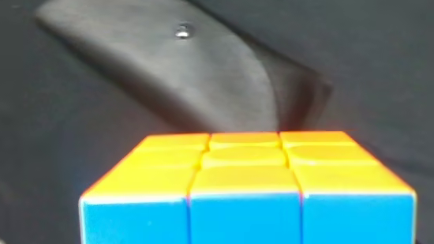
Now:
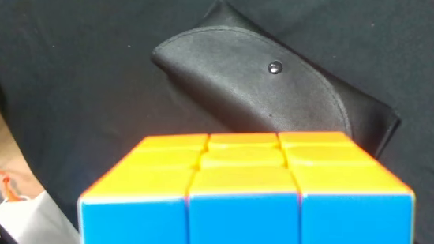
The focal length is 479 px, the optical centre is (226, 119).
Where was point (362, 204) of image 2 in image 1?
moved
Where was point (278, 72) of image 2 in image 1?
[189, 36]
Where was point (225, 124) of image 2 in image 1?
[131, 99]
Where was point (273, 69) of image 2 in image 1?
[182, 33]
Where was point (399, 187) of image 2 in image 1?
on the gripper
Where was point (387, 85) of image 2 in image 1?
[315, 48]
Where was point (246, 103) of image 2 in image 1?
[152, 75]
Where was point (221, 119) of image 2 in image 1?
[126, 94]
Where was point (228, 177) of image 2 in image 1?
moved
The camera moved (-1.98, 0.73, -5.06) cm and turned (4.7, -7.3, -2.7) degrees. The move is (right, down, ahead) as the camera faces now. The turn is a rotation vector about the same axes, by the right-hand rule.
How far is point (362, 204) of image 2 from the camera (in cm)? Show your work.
Same point in image 1: it moved, so can't triangulate
Depth by eye ≈ 8.2 cm
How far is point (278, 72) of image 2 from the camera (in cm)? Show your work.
Same point in image 1: (189, 36)
Lens distortion: small
Corrected for the turn = (189, 36) rotated by (-4.7, 7.3, 2.7) degrees = (253, 76)
Shift in x = 253 - 278 = -25 px
Pixels from centre = 253 - 226 = 27 px
Depth = (focal length * move right - pixels from centre * move ahead) / shift = (479 * (-1.98) - 27 * (-5.06)) / (-25) = (-948.42 - (-136.62)) / (-25) = -811.8 / (-25) = 32.5 cm
